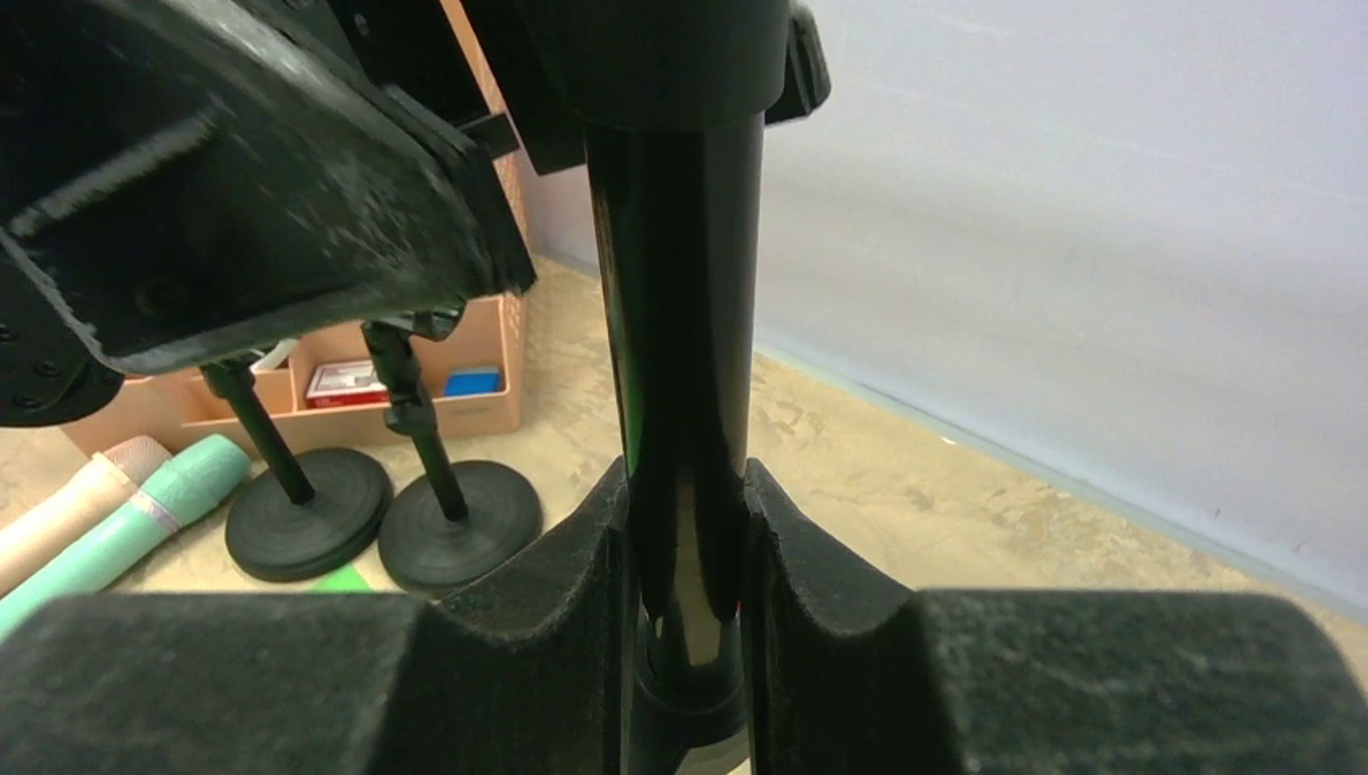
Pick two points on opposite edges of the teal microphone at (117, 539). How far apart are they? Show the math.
True span ~ 3.5 cm
Edges: (103, 520), (135, 563)
Span in the image = sqrt((135 - 103)**2 + (563 - 520)**2) = 54 px
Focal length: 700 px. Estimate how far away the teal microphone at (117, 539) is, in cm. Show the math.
Depth = focal length * true span / span in the image = 700 * 3.5 / 54 = 45.4 cm
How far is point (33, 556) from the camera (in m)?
0.450
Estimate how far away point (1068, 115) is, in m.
0.418
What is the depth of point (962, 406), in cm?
57.6
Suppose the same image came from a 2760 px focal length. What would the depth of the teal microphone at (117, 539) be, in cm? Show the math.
Depth = focal length * true span / span in the image = 2760 * 3.5 / 54 = 178.9 cm
